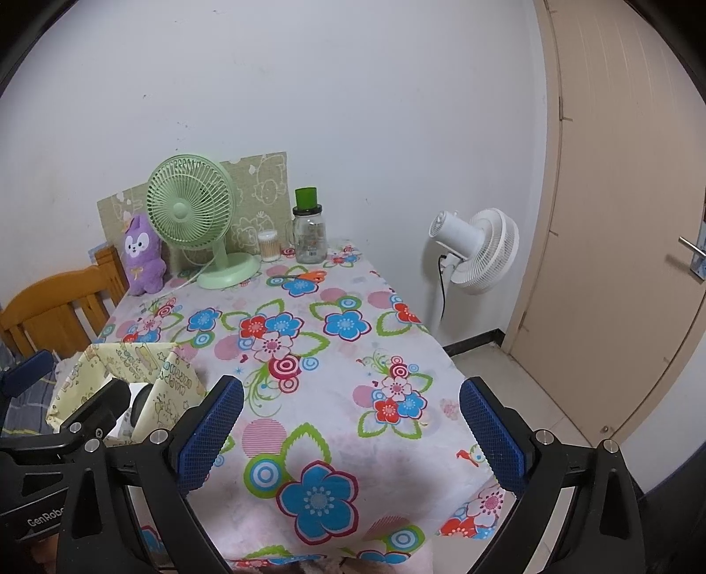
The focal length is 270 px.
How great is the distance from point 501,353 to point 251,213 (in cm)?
142.9

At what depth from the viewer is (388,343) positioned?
1.406 ft

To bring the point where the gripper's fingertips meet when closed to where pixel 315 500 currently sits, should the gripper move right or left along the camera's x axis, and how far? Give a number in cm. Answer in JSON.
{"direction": "left", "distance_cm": 3.8}

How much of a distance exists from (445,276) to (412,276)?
17.3 cm

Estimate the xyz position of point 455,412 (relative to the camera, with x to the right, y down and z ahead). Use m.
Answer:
(0.134, 0.141, 0.311)

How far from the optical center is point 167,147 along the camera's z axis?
1.686 ft

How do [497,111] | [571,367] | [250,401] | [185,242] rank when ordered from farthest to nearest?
[571,367]
[497,111]
[185,242]
[250,401]

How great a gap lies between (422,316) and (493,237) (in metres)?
0.496

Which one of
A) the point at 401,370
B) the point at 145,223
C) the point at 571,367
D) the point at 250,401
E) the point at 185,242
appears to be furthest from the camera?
the point at 571,367

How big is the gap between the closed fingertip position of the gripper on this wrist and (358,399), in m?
0.229

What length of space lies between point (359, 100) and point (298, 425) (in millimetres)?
784

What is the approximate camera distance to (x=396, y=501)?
222mm

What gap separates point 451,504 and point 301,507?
15.5 centimetres

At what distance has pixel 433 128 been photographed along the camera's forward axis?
70.6 cm

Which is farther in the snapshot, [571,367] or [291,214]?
[571,367]

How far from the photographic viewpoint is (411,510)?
212mm

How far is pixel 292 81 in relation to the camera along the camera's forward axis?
53.0 cm

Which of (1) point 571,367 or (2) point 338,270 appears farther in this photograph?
(1) point 571,367

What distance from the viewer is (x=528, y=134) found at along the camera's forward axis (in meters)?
0.781

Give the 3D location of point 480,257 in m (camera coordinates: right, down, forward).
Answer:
(0.381, -0.134, 0.727)

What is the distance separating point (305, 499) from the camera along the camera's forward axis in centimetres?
22.6

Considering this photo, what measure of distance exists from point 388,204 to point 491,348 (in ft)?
3.537

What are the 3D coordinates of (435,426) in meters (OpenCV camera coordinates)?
(0.104, 0.151, 0.297)

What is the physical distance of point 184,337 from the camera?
0.449 meters

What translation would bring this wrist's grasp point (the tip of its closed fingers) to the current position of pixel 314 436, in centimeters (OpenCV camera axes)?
(-4.4, 12.2, 16.6)

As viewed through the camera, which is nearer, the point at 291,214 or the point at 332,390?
the point at 332,390

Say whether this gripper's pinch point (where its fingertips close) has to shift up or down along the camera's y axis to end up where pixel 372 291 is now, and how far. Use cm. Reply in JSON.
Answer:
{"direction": "up", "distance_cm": 6.1}
